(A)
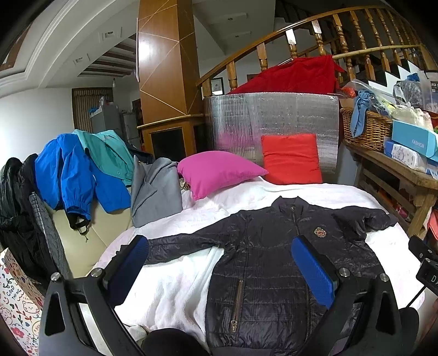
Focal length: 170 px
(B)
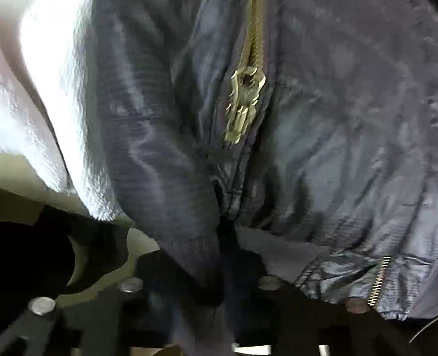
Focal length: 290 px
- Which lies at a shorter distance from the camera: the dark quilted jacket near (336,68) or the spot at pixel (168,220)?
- The spot at pixel (168,220)
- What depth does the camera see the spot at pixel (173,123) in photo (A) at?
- 106.2 centimeters
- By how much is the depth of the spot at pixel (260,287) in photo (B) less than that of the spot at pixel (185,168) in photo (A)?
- 77.6 centimeters
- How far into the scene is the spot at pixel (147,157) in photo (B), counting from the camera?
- 8.0 centimeters
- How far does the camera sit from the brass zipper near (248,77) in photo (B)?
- 9.3 centimeters
